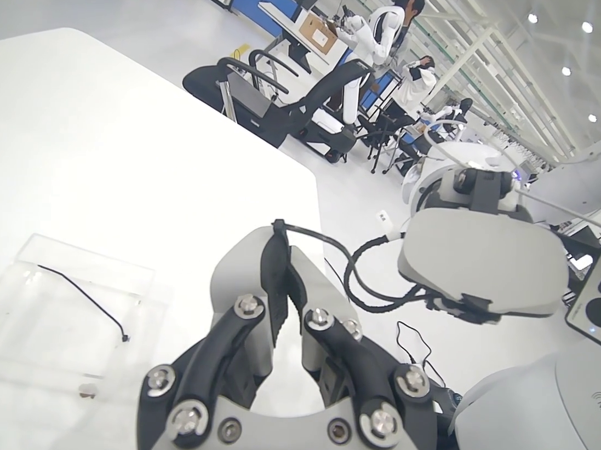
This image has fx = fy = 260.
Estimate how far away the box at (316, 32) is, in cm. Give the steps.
Actual span ≈ 31.1 cm
Edge pixels: (304, 20), (331, 47)
Apparent span = √((331 − 304)² + (47 − 20)²) = 38 px
Depth = focal length × actual span / apparent span = 260 × 31.1 / 38 = 212.8 cm
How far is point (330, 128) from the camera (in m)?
2.31
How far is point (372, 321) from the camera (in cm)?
158.7
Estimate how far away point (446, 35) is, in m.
4.25
